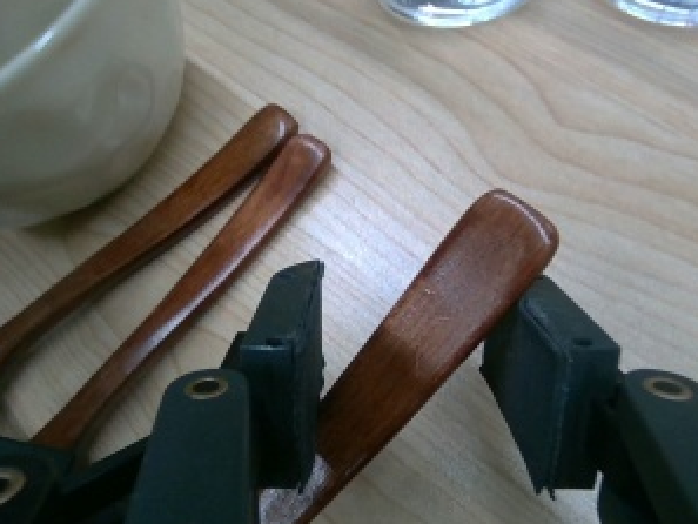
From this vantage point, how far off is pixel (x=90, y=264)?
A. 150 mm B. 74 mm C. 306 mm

A

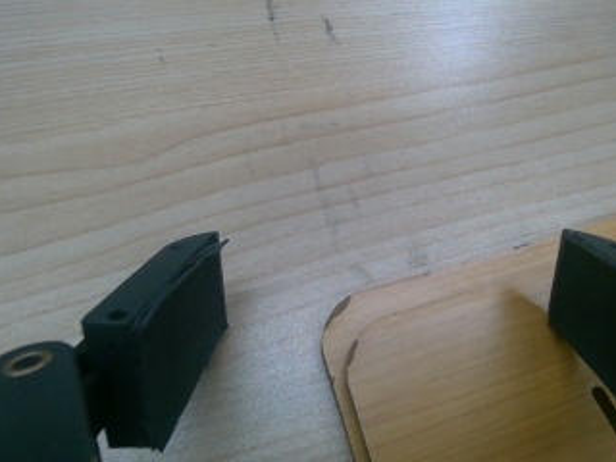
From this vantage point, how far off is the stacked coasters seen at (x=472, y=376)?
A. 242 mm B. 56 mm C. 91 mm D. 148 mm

C

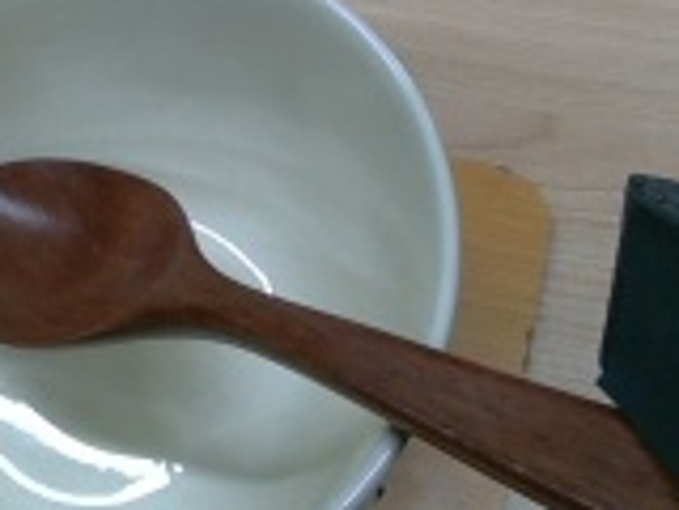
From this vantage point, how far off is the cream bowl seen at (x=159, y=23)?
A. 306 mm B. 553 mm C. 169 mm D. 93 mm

C

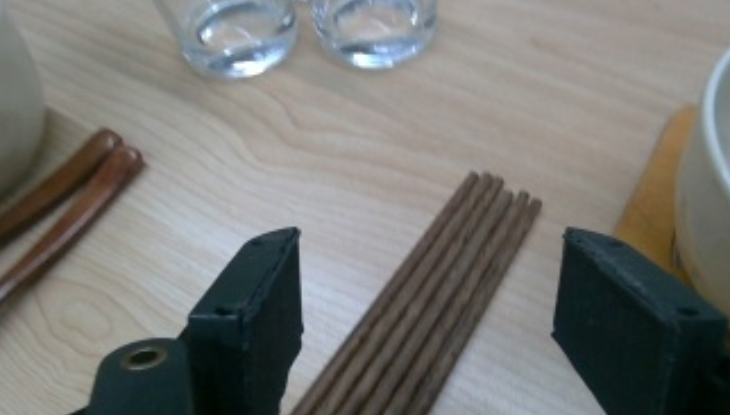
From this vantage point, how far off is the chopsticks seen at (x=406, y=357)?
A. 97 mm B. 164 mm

B

